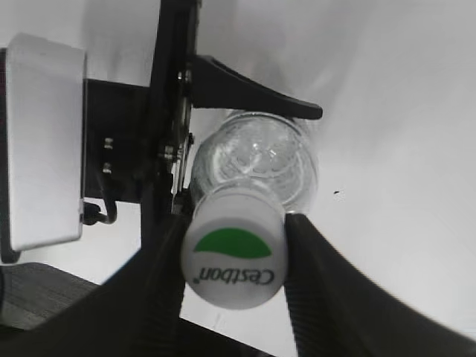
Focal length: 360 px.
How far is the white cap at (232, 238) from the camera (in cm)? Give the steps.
True span ≈ 3.6 cm
Edges: (230, 187), (236, 310)
Span in pixels = √((236 - 230)² + (310 - 187)²) = 123 px
Depth = focal length × true span / span in pixels = 360 × 3.6 / 123 = 10.5 cm
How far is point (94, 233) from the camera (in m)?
0.339
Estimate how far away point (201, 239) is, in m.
0.100
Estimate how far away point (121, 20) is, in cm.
28.4
